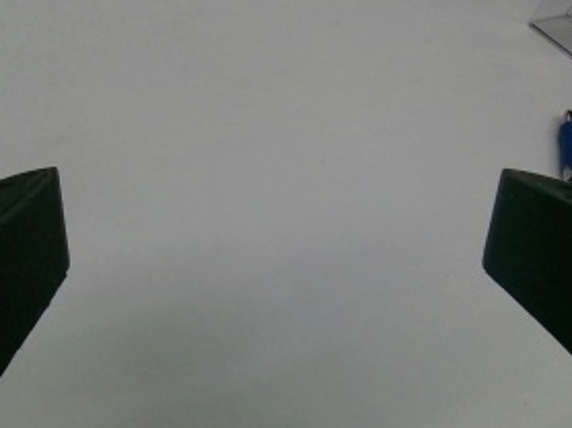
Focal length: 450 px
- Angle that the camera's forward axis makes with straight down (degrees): 37
